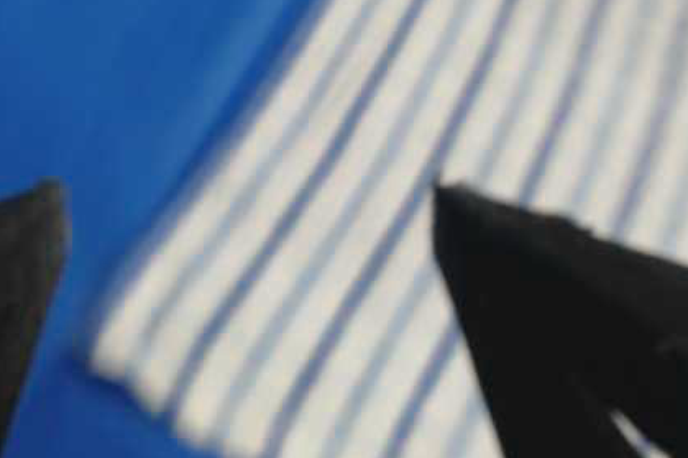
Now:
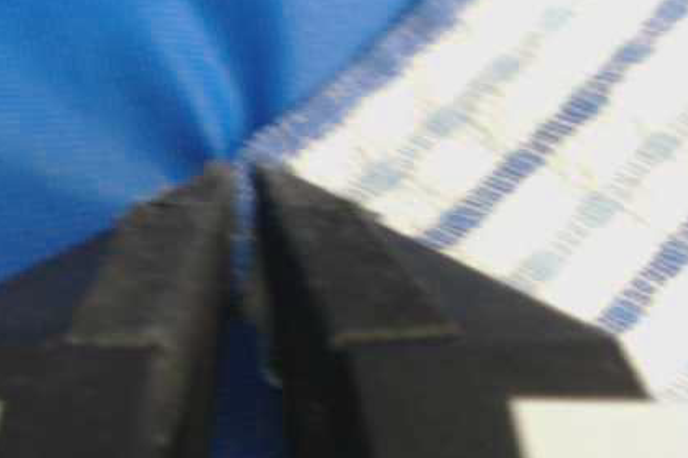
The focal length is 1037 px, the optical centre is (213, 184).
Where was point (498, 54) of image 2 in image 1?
[214, 233]
